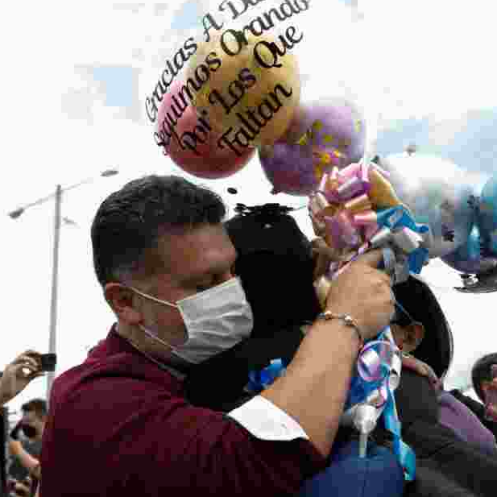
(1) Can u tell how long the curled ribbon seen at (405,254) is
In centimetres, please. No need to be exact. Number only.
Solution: 54
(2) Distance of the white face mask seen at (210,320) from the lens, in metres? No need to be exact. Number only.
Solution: 2.01
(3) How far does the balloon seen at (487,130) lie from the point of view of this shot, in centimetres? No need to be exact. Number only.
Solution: 231
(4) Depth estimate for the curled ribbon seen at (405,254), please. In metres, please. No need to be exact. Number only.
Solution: 1.95
